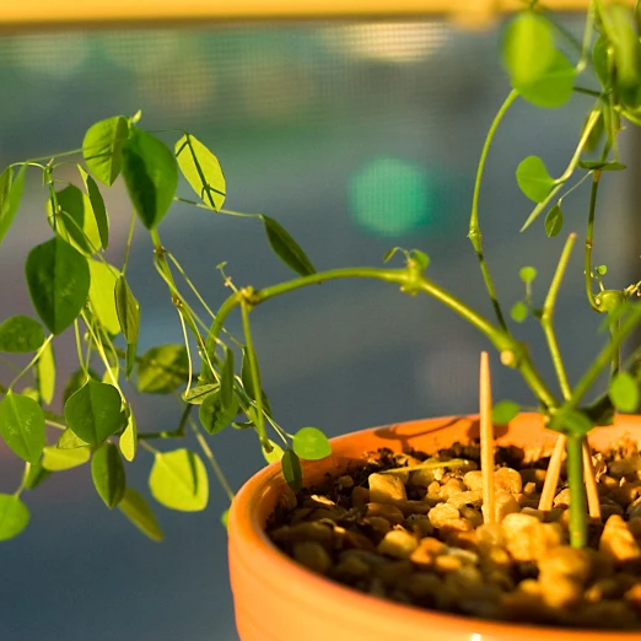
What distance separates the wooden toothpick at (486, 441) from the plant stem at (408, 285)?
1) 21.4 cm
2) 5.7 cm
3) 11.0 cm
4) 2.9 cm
2
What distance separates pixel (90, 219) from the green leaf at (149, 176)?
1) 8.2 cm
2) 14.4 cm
1
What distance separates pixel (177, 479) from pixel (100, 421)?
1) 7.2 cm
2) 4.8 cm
1
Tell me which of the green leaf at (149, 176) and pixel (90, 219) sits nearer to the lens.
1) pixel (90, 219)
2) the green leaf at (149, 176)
2
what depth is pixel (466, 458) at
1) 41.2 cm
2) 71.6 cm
1
